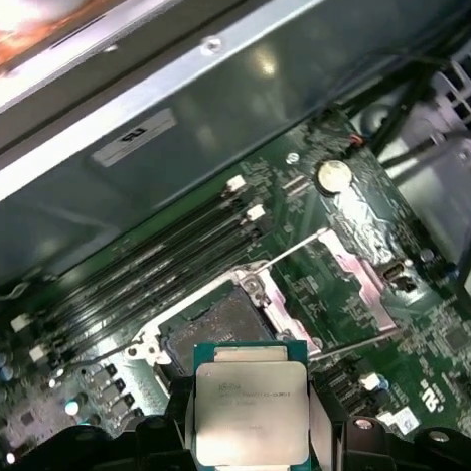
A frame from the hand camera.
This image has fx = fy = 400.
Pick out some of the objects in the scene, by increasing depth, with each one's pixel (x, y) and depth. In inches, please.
- black RAM slot: [219, 260], 9.4 in
- black RAM slot: [215, 209], 9.6 in
- black cable: [389, 83], 10.5 in

